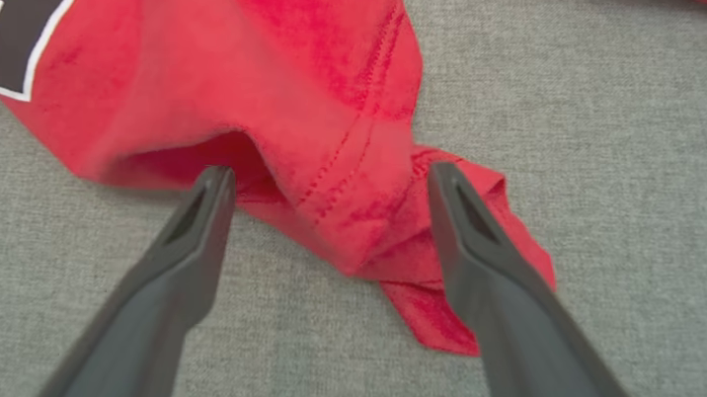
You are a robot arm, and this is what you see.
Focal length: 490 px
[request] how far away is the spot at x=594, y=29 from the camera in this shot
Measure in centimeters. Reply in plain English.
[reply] About 17.8 cm.
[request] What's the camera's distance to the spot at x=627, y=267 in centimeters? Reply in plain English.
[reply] Roughly 15.2 cm from the viewpoint.
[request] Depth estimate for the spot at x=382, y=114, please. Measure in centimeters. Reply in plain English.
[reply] 15.6 cm or so.
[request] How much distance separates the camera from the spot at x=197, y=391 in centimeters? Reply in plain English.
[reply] The depth is 14.8 cm.
